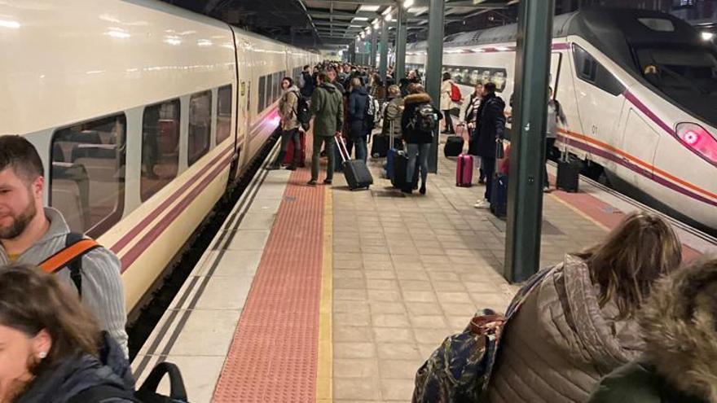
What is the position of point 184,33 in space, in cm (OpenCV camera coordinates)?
(-145, -140, 608)

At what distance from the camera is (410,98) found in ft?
31.1

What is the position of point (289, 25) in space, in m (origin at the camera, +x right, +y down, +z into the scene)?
(-3.37, -8.61, 35.59)

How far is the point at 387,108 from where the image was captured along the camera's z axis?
11328mm

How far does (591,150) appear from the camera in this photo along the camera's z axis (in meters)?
10.9

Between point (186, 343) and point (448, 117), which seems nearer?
point (186, 343)

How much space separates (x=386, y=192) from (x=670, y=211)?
3742 mm

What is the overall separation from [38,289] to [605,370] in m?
1.48

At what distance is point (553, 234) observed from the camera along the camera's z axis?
26.5 ft

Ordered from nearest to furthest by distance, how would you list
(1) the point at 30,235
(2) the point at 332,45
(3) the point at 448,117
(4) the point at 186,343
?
(1) the point at 30,235, (4) the point at 186,343, (3) the point at 448,117, (2) the point at 332,45

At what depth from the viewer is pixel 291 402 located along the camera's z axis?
154 inches

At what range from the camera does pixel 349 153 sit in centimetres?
1225

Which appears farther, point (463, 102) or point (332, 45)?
point (332, 45)

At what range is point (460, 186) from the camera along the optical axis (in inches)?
424

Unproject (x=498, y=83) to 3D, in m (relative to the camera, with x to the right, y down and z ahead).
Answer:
(3.20, -2.71, 16.69)

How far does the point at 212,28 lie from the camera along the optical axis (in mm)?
7566

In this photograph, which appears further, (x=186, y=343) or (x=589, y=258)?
(x=186, y=343)

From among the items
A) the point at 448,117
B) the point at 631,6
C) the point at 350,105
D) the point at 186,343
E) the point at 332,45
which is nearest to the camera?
the point at 186,343

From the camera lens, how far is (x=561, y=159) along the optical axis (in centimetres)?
1201

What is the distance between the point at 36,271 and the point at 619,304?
59.8 inches

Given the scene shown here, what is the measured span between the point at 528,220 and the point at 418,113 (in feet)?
11.7

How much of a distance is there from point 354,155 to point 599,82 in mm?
4332

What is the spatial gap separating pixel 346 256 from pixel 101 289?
4.89m
